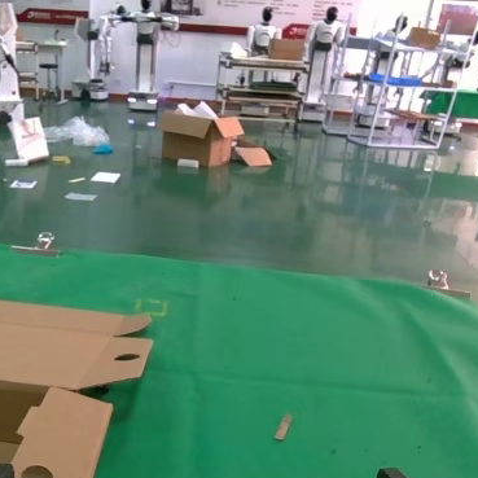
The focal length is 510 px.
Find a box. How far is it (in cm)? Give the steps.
Position in the image: (197, 139)
Edge pixels: (163, 137), (232, 143)
Apparent size = √((232 − 163)² + (143 − 137)²) = 69 px
Real size ≈ 55.8 cm
Depth = focal length × real size ÷ apparent size = 510 × 55.8 ÷ 69 = 412.4 cm
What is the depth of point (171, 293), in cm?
66.2
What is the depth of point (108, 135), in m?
4.727
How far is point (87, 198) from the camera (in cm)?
329.1
